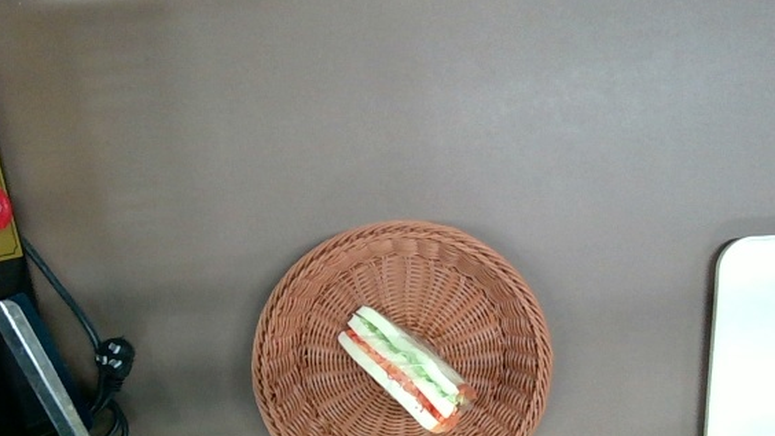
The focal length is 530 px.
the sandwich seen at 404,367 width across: 5.4 cm.
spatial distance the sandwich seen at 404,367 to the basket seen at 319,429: 14.6 cm.
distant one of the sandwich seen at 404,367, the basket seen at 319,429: The basket.
